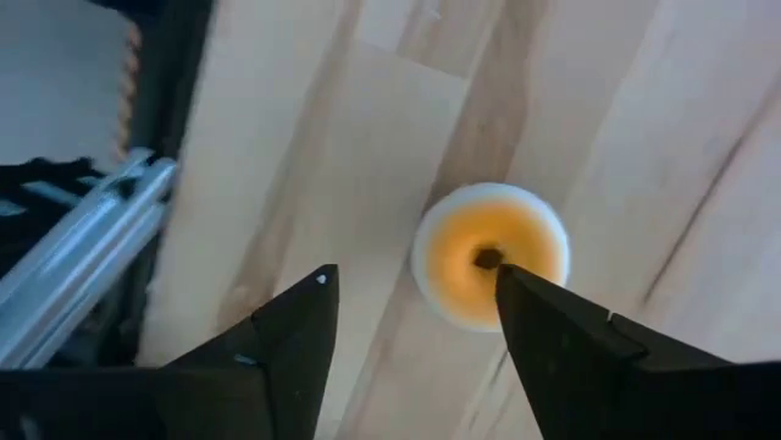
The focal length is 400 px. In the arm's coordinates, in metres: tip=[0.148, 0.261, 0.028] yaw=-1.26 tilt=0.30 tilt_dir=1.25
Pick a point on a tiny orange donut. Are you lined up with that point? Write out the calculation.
Tiny orange donut: at (489, 256)
Spot straight below the gripper: (439, 258)
Gap right in the picture ≈ 0.016 m
Gap up in the picture ≈ 0.002 m
Picture right, in the arm's axes = (cos(yaw), sin(yaw)) = (cos(-1.26), sin(-1.26)) = (0.306, -0.952)
Picture up, in the arm's axes = (-sin(yaw), cos(yaw)) = (0.952, 0.306)
Move = gap right · picture right + gap up · picture up = 0.016 · (0.306, -0.952) + 0.002 · (0.952, 0.306) = (0.007, -0.015) m
Target = tip + move = (0.148, 0.261) + (0.007, -0.015) = (0.155, 0.246) m
Distance to move = √(0.007² + (-0.015)²) = 0.017 m
Lined up (within 0.02 m)? 0.017 < 0.02, so yes
